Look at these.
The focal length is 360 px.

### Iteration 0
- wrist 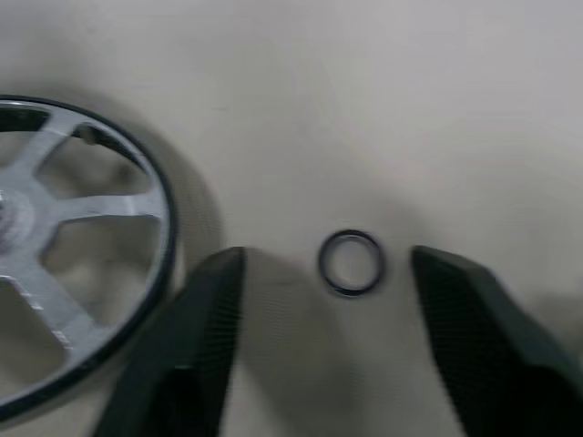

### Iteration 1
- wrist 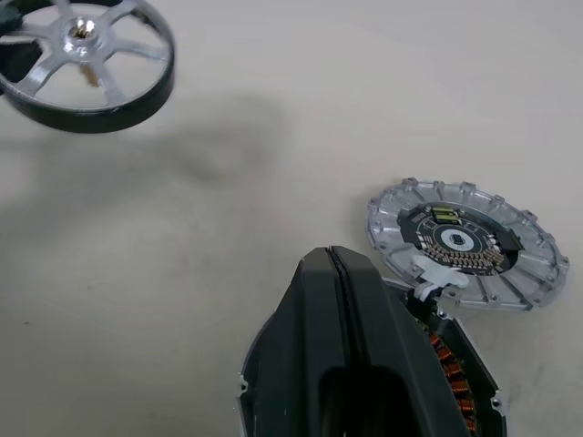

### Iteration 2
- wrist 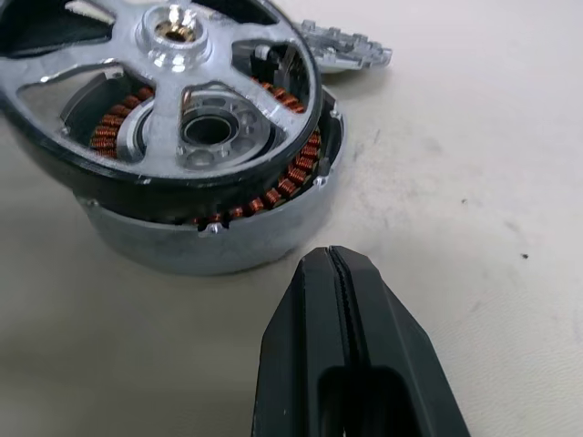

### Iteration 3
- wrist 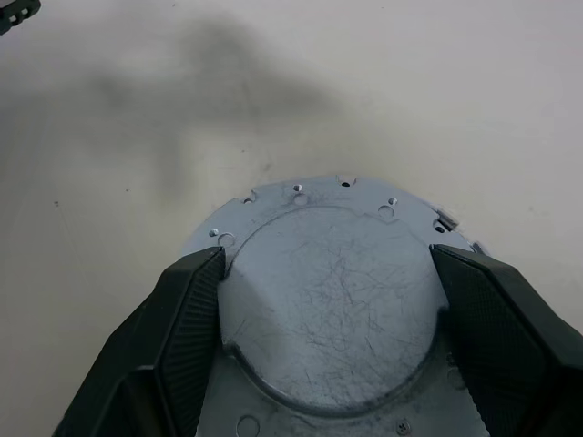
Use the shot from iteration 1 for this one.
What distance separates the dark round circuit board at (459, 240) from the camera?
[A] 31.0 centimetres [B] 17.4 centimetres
B
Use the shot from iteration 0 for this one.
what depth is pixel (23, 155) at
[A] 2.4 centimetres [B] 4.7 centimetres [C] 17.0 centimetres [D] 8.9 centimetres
D
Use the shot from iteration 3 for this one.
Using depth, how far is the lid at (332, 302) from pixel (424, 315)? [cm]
2.2 centimetres
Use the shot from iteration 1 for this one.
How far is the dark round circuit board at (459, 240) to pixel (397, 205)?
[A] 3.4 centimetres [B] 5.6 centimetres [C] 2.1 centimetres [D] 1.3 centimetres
A
